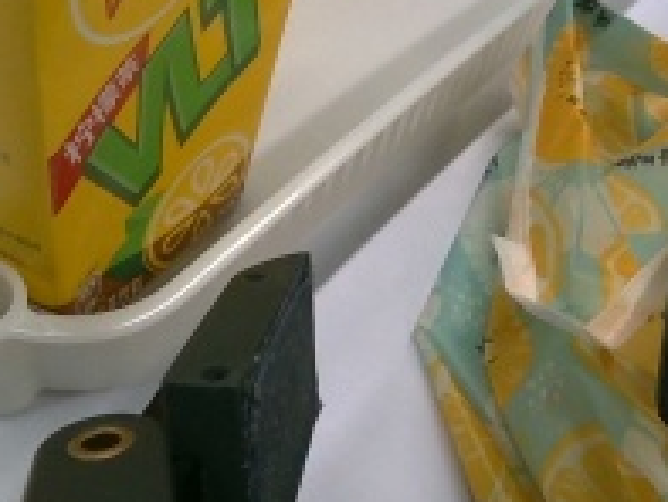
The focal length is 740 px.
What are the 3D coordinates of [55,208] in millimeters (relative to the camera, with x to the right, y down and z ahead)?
(-42, -6, 120)

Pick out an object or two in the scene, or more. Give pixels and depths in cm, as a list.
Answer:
- yellow drink carton [62, 62]: 10.1 cm

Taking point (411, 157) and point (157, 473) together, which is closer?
point (157, 473)

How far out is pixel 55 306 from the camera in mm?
142

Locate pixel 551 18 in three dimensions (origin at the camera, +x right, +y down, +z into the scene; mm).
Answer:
(60, -64, 201)

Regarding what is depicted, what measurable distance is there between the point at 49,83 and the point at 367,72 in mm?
148

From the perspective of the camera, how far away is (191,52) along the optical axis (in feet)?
0.42

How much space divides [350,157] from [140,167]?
4.8cm

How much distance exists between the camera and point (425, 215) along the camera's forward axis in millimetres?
212

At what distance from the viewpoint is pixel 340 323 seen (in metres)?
0.19

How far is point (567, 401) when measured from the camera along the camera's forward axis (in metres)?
0.14

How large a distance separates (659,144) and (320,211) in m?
0.10

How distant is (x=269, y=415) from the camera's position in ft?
0.27

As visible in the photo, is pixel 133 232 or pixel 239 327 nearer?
pixel 239 327

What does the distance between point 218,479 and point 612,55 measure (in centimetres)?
19.1

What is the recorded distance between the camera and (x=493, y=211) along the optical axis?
19.7cm

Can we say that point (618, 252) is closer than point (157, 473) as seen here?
No

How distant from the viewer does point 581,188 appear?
0.17 metres
